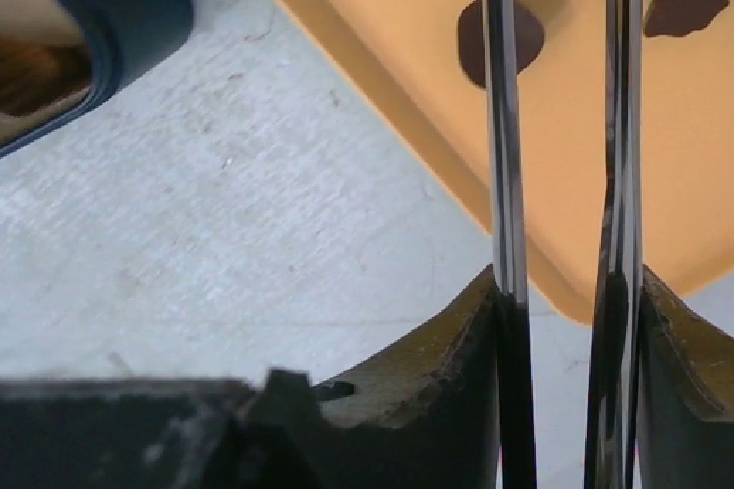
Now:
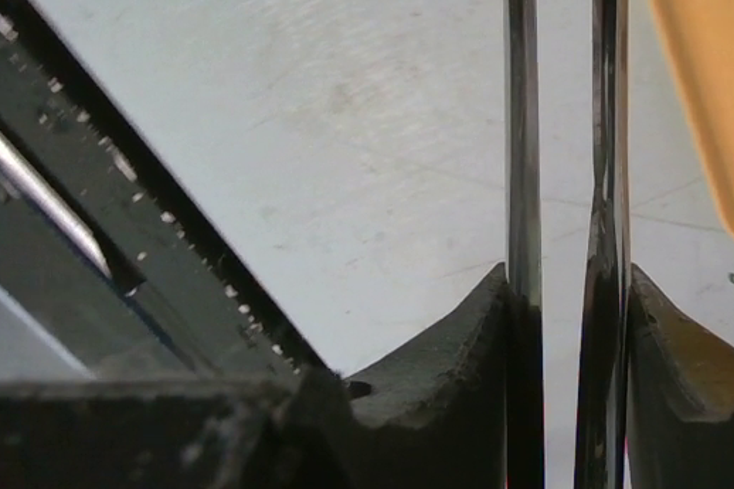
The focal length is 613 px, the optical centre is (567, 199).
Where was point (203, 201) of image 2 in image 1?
hidden
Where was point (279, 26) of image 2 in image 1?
[32, 232]
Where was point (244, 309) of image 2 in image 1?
hidden
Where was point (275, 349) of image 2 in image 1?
out of view
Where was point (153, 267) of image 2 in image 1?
hidden
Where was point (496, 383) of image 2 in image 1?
on the gripper
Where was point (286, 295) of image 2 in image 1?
hidden
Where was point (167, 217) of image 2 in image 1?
out of view
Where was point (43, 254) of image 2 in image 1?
out of view
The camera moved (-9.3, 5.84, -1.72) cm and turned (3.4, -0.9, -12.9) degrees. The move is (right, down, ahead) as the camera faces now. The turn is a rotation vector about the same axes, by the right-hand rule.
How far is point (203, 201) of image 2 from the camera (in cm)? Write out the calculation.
Same point in image 1: hidden, so can't triangulate
Depth by eye ≈ 32.7 cm
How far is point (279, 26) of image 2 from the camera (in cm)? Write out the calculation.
Same point in image 1: (32, 232)
Lens distortion: too large to triangulate
Depth by eye ≈ 28.2 cm
